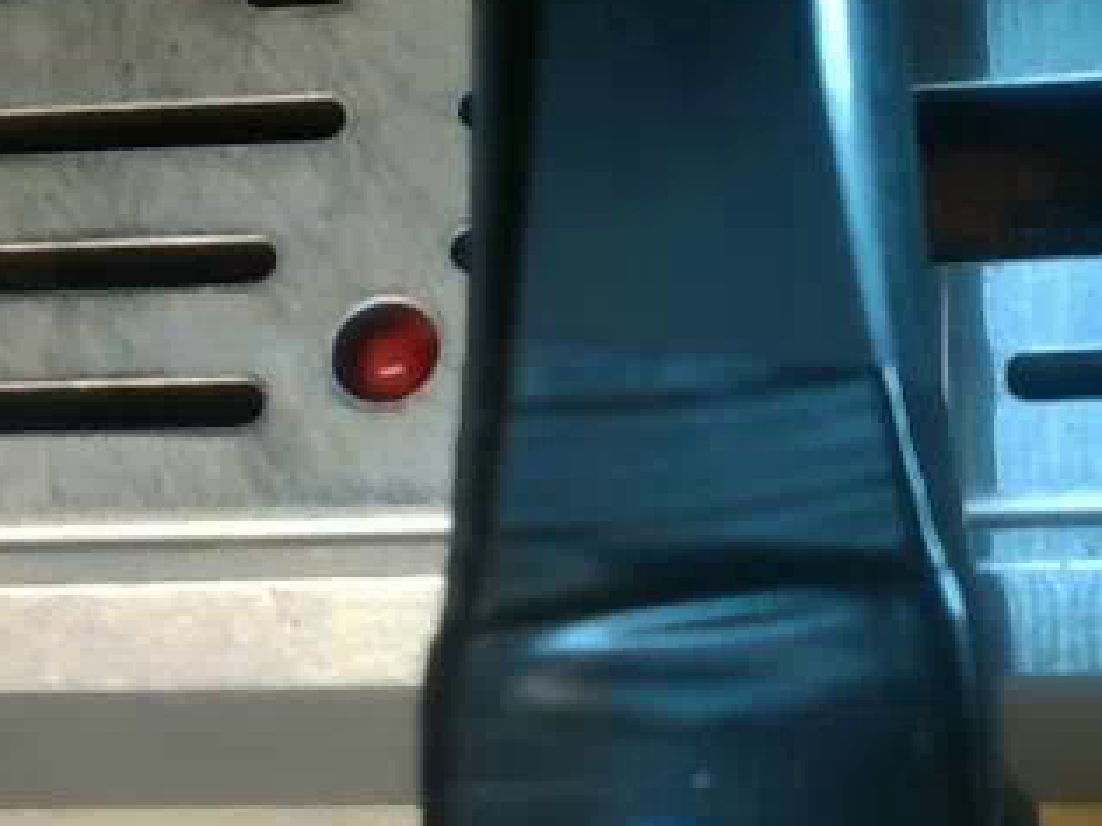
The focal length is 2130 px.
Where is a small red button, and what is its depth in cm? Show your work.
Position in the image: (383, 351)
Opposite edges: (334, 351), (442, 351)
Apparent size = 442 - 334 = 108 px
Physical size ~ 1.1 cm
Distance = focal length * physical size / apparent size = 2130 * 1.1 / 108 = 21.7 cm
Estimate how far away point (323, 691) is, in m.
0.21
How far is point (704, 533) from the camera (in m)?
0.10
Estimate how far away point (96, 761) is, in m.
0.22
